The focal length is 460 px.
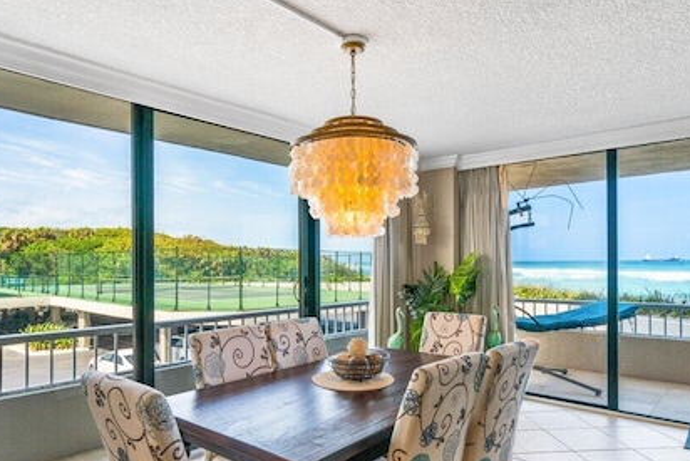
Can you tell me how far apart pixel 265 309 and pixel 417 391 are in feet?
9.27

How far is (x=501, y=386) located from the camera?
174cm

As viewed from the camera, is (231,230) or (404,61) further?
(231,230)

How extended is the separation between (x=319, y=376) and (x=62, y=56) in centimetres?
214

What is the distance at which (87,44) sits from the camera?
237 centimetres

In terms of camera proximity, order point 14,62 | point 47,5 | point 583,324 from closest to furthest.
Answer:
1. point 47,5
2. point 14,62
3. point 583,324

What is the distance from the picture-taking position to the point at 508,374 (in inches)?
69.2

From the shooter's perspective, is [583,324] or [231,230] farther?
[583,324]

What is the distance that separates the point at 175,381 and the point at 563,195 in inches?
163

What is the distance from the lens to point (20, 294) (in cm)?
267

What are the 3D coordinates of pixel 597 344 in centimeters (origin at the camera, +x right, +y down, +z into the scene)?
(278, 126, 490)

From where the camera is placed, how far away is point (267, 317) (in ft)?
13.6

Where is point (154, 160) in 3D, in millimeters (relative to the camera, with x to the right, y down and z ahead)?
(-1239, -450, 3040)

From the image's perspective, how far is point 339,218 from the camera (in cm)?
220

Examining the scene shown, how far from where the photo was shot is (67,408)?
3.00 meters

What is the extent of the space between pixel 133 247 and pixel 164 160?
0.64 m

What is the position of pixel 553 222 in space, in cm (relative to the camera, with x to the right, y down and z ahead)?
(223, -8, 484)

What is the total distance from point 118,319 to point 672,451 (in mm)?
3929

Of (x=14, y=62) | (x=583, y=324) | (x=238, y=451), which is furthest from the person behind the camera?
(x=583, y=324)

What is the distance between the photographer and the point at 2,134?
8.51 feet

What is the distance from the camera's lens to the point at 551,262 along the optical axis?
4.95 m

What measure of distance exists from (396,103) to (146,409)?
8.57 ft
